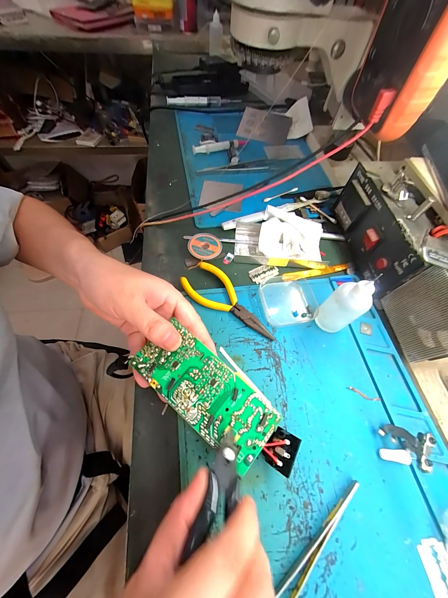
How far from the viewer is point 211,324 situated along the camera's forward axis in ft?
0.859

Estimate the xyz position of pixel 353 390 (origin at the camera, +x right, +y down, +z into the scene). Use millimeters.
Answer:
(136, 96, 234)

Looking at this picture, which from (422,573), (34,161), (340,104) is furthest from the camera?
(34,161)

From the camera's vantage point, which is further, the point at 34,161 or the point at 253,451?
the point at 34,161

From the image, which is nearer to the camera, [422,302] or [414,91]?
[414,91]

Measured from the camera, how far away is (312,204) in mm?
356

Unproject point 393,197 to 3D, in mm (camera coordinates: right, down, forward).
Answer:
(191, -114, 251)

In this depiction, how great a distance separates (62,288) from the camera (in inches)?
43.76

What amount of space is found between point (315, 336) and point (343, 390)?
62 millimetres

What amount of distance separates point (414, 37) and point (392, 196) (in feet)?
0.410

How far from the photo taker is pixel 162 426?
0.212 metres

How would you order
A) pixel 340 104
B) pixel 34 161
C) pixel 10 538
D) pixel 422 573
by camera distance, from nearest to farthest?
1. pixel 422 573
2. pixel 10 538
3. pixel 340 104
4. pixel 34 161

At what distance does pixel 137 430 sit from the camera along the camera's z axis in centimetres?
20.9

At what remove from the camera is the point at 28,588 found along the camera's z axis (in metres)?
0.284

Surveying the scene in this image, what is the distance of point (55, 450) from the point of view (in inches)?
11.26

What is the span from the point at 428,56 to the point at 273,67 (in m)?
0.170

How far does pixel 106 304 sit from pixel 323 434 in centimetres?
23.3

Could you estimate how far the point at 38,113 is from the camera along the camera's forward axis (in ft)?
2.527

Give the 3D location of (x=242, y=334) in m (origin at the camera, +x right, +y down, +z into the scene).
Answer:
(0.021, 0.041, 0.259)

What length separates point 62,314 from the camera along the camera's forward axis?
108.3 cm

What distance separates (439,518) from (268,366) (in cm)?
18.0

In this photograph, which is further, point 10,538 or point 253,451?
point 10,538

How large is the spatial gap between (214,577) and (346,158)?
21.03 inches
